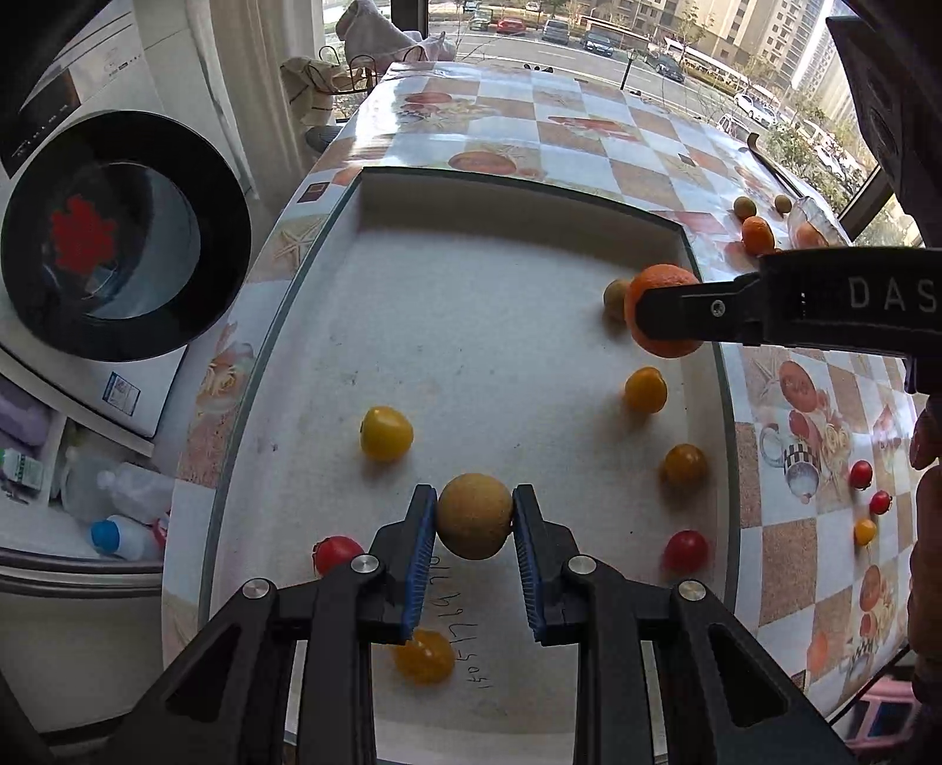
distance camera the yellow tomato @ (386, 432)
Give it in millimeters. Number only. 139
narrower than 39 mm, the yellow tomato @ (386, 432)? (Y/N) Y
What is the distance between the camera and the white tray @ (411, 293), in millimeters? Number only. 187
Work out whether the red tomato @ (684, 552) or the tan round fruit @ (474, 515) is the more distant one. red tomato
